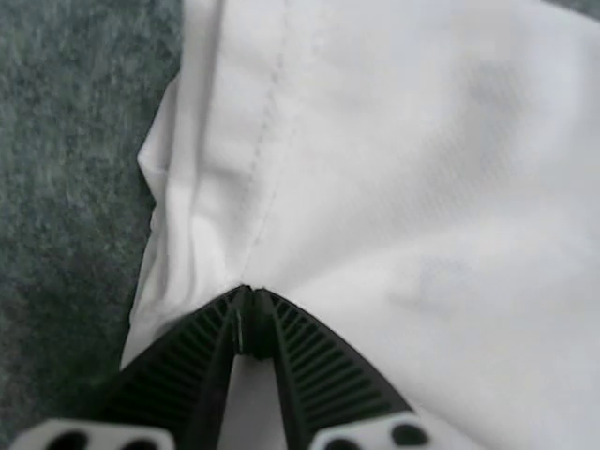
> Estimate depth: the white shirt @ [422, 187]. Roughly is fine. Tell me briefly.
About 0.13 meters from the camera.
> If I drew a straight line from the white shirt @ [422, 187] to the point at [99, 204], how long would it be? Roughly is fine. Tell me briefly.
0.10 meters or so.
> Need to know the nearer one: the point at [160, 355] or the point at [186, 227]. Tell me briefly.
Should be the point at [160, 355].
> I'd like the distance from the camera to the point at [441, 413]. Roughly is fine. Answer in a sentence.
I'd say 0.13 meters.
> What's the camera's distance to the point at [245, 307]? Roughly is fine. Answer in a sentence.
It's roughly 0.12 meters from the lens.
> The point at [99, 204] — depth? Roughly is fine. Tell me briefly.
About 0.13 meters from the camera.
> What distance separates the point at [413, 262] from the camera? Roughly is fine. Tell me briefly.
Estimated at 0.13 meters.
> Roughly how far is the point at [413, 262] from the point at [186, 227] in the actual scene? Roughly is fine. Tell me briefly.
Roughly 0.07 meters in a straight line.
